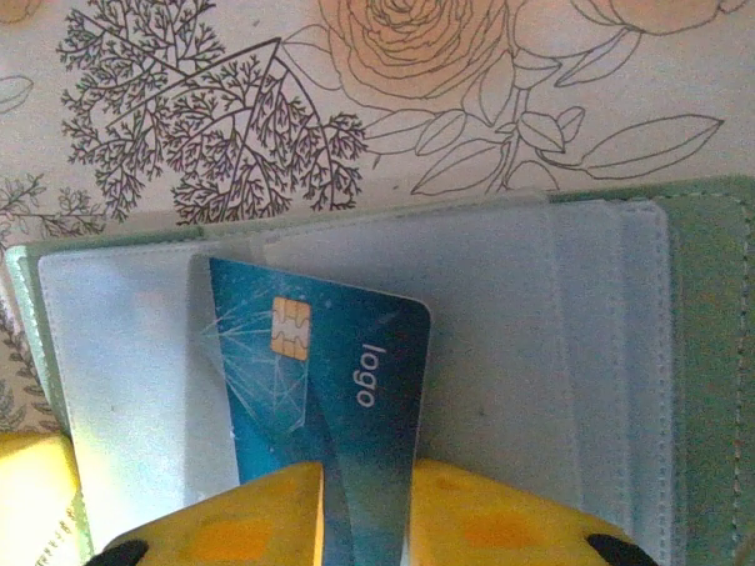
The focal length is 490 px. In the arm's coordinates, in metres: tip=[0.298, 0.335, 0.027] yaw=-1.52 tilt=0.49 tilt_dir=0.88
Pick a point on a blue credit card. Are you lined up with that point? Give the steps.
Blue credit card: at (323, 356)
Going straight down, the gripper lands at: (364, 485)
Offset right in the image ≈ -0.007 m
Offset up in the image ≈ 0.025 m
Image right, in the arm's axes = (cos(yaw), sin(yaw)) = (cos(-1.52), sin(-1.52)) = (0.051, -0.999)
Image up, in the arm's axes = (-sin(yaw), cos(yaw)) = (0.999, 0.051)
Move = offset right × image right + offset up × image up = -0.007 × (0.051, -0.999) + 0.025 × (0.999, 0.051) = (0.025, 0.008) m
Target = tip + move = (0.298, 0.335) + (0.025, 0.008) = (0.323, 0.343) m
Length of the move = √(0.025² + 0.008²) = 0.026 m
Lined up (within 0.02 m)? 0.026 ≥ 0.02, so no
